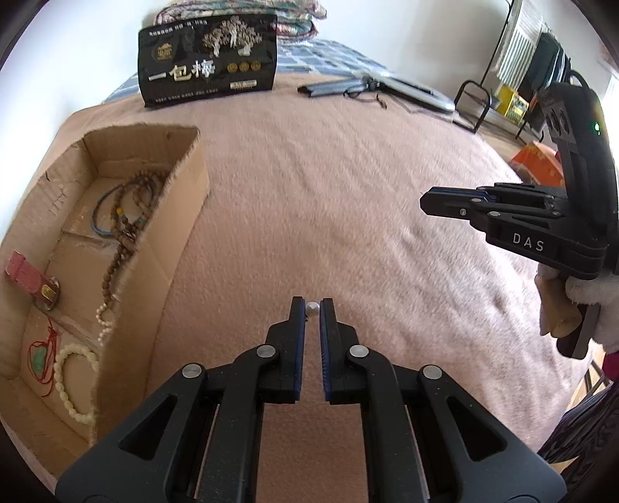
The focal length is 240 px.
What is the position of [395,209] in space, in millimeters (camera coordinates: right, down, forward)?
(81, -33, 219)

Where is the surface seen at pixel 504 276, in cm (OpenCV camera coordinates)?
(21.3, 3.5, 19.7)

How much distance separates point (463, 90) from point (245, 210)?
81.52 inches

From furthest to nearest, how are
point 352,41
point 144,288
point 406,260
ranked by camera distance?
1. point 352,41
2. point 406,260
3. point 144,288

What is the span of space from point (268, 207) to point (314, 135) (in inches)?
5.42

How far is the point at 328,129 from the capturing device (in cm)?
29.0

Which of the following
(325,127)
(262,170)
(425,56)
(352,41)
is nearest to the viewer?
(262,170)

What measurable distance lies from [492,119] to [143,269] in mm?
2828

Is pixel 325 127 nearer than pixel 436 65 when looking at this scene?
Yes

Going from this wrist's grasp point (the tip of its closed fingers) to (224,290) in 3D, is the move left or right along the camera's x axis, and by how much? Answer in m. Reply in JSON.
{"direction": "left", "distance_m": 0.057}

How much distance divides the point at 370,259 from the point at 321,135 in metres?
0.18

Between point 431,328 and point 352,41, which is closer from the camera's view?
point 431,328

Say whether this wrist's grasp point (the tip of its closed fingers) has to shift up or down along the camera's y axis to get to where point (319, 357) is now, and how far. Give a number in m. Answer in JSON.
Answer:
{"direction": "down", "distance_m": 0.035}

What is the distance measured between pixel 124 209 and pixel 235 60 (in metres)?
0.30

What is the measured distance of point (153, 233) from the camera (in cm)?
10.4

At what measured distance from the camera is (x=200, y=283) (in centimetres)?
15.1

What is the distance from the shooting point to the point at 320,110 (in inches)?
12.85

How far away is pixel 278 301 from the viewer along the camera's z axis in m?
0.15

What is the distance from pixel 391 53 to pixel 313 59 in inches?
44.34

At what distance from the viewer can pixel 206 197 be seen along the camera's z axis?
0.19m

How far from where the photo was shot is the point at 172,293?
143mm

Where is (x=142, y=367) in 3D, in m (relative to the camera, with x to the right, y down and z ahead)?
(-0.098, 0.072, 0.101)

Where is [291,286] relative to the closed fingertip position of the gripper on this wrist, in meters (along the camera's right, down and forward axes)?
(-0.012, -0.007, 0.030)

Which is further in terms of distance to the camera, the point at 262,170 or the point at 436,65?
the point at 436,65

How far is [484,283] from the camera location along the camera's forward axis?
0.19 meters

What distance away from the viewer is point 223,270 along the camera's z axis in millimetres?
159

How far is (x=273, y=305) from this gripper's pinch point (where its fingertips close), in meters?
0.03
